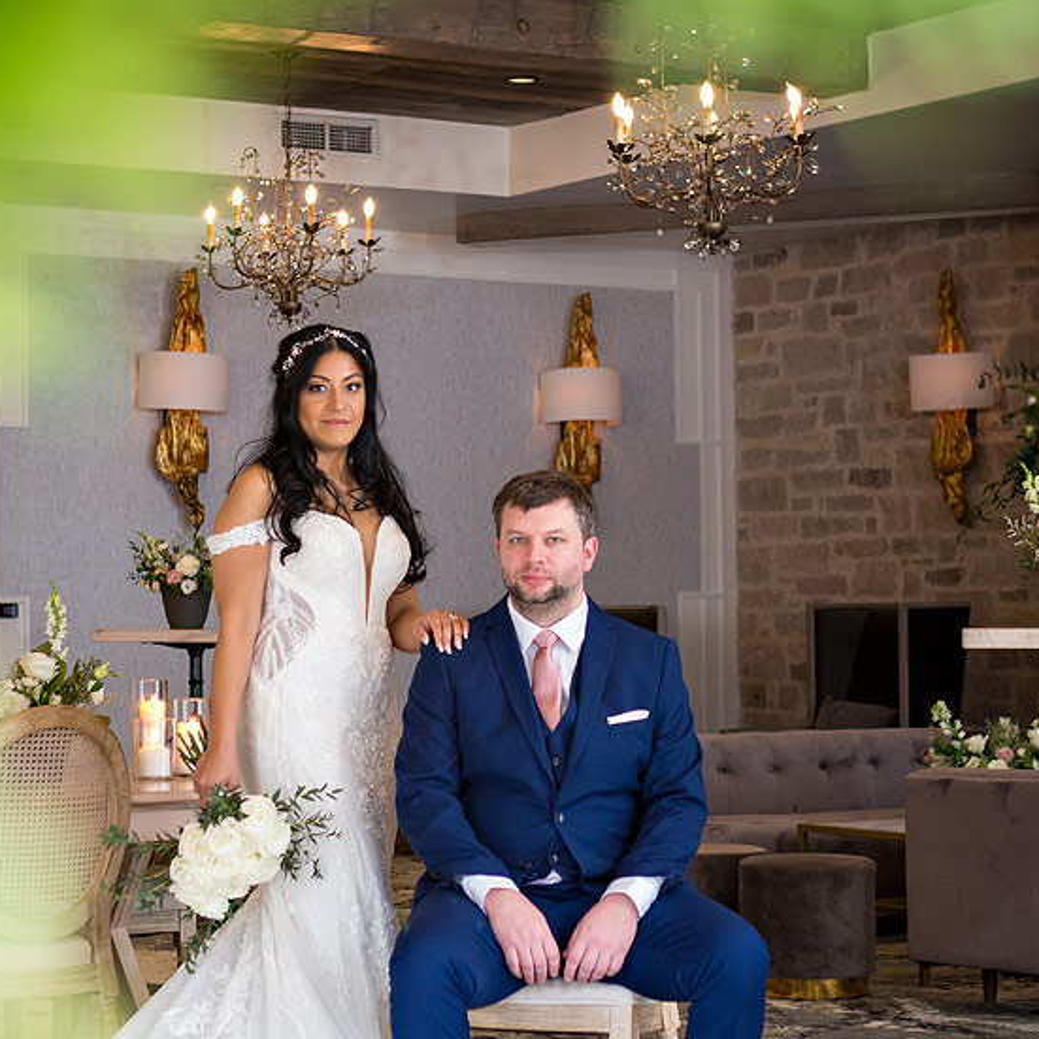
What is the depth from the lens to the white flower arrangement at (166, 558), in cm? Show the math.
Edges: (132, 560), (211, 560)
True size across the line of sight: about 20.8 cm
Size in the image = 211 - 132 = 79 px
Focal length: about 2110 px
Depth = focal length * true size / size in the image = 2110 * 20.8 / 79 = 555.5 cm
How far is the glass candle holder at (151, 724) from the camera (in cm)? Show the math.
Edges: (150, 679), (152, 781)
True size across the line of sight: about 23.6 cm
Size in the image = sqrt((152 - 150)^2 + (781 - 679)^2) = 102 px
Depth = focal length * true size / size in the image = 2110 * 23.6 / 102 = 488.2 cm
